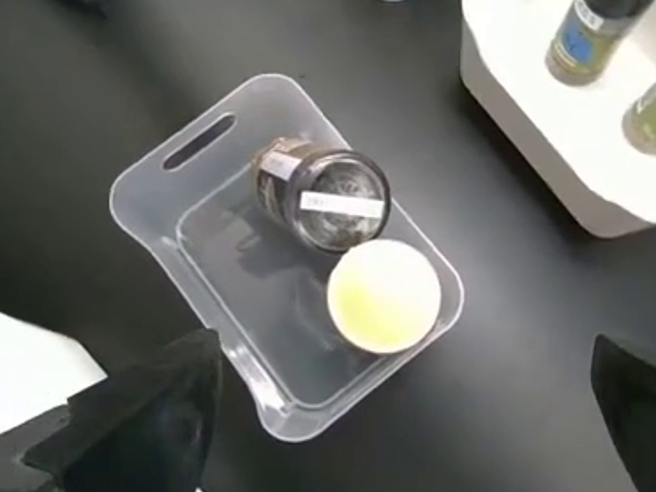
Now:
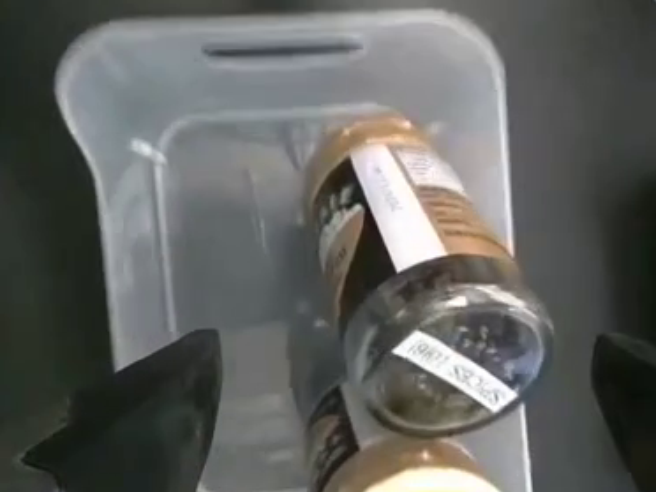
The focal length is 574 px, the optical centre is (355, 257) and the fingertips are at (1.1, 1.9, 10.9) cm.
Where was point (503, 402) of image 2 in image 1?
[380, 210]
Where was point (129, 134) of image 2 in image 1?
[158, 233]
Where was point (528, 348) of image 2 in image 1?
[358, 170]
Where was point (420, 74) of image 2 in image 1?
[270, 111]
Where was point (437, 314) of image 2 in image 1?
[308, 182]
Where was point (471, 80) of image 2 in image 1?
[288, 95]
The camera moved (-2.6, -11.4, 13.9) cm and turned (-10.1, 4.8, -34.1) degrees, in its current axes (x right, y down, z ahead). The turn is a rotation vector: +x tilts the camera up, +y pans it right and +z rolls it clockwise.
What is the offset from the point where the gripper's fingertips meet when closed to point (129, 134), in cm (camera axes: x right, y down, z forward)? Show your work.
Match in image 1: (158, 233)
Lens distortion: small
With the camera's turn undone = (158, 233) rotated by (10.1, -4.8, 34.1) degrees = (178, 3)
Parallax in y = 3 − 134 = -131 px
Pixels from centre = 3 − 257 = -254 px
Depth = (focal length × move down − pixels from centre × move ahead) ÷ parallax = (574 × (-11.4) − (-254) × 13.9) ÷ (-131) = (-6543.6 − (-3530.6)) ÷ (-131) = -3013 ÷ (-131) = 23.0 cm
Right of the camera = (x − centre x) × depth ÷ focal length = (129 − 355) × 23.0 ÷ 574 = -9.1 cm
Down from the camera = (y − centre y) × depth ÷ focal length = (134 − 257) × 23.0 ÷ 574 = -4.9 cm
Offset = (right, down, depth) − fingertips = (-9.1, -4.9, 23.0) − (1.1, 1.9, 10.9) = (-10.2, -6.8, 12.1) cm
Is that point where the fingertips would close? no
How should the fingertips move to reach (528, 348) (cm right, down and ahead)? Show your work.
Match in image 1: (358, 170)
Lens distortion: small
With the camera's turn undone = (358, 170) rotated by (10.1, -4.8, 34.1) degrees = (392, 72)
Parallax in y = 72 − 348 = -276 px
Pixels from centre = 72 − 257 = -185 px
Depth = (focal length × move down − pixels from centre × move ahead) ÷ parallax = (574 × (-11.4) − (-185) × 13.9) ÷ (-276) = (-6543.6 − (-2571.5)) ÷ (-276) = -3972.1 ÷ (-276) = 14.4 cm
Right of the camera = (x − centre x) × depth ÷ focal length = (528 − 355) × 14.4 ÷ 574 = 4.3 cm
Down from the camera = (y − centre y) × depth ÷ focal length = (348 − 257) × 14.4 ÷ 574 = 2.3 cm
Offset = (right, down, depth) − fingertips = (4.3, 2.3, 14.4) − (1.1, 1.9, 10.9) = (3.2, 0.4, 3.5) cm
Is that point where the fingertips would close? no
